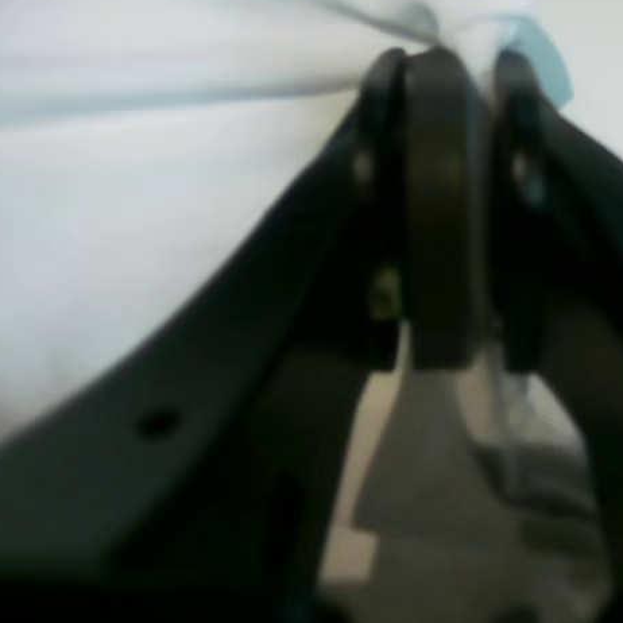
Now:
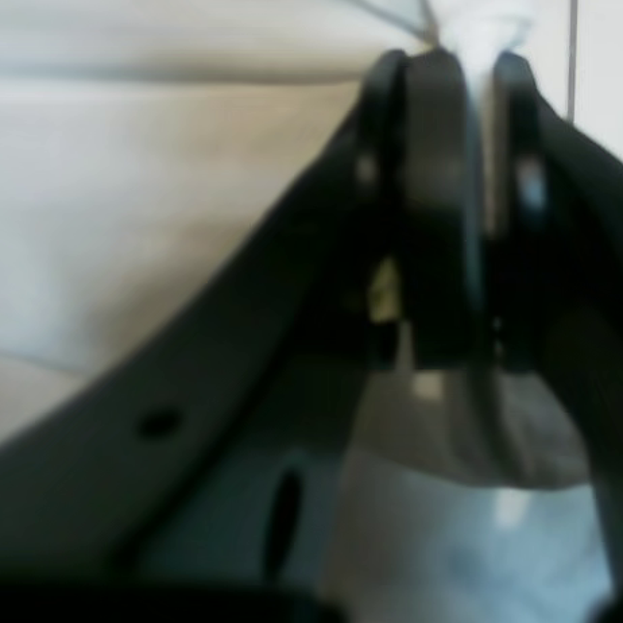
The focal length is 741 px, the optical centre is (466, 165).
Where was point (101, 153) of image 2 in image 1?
hidden
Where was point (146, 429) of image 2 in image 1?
on the gripper
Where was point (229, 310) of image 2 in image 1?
on the gripper
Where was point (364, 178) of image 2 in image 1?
on the gripper
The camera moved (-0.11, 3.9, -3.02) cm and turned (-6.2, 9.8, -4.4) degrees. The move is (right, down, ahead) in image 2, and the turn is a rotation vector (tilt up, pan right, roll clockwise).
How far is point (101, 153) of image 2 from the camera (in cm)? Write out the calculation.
Match in image 1: hidden, so can't triangulate
Depth: about 14.1 cm
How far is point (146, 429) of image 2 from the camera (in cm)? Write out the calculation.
Match in image 1: it moves with the camera, so can't triangulate
Depth: about 5.7 cm
